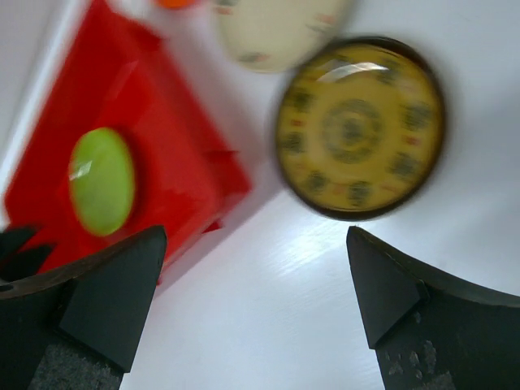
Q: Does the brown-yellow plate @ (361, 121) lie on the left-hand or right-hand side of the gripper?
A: Right
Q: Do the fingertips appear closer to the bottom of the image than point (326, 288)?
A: No
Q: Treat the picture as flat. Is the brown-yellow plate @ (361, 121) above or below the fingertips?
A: Above
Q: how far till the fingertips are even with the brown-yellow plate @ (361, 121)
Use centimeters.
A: Approximately 13.9 cm
